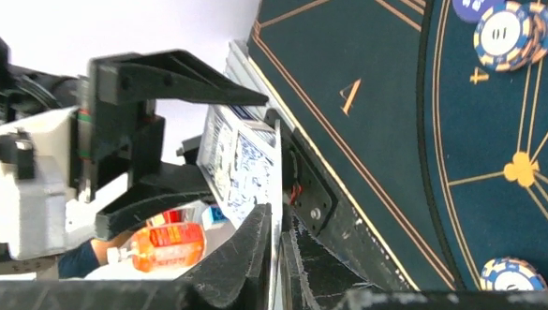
I want to know how far the surface at 420,274 is from the camera. (in centimeters)
37.5
In this image, which is closer: the surface at 264,184 or the surface at 412,209?
surface at 264,184
How far apart are the surface at 14,228 and the surface at 264,184 in real space, point to point, in centimeters?
12.3
does the surface at 444,258 sit further than 20 centimetres away from the lens
yes
distance from camera to the surface at 14,228, in centimeters?
18.8
distance from the surface at 520,140 to the surface at 412,209, in centimeters?
12.2
Estimate how far from the lens the surface at 520,140 is. (in centimeters)
28.2
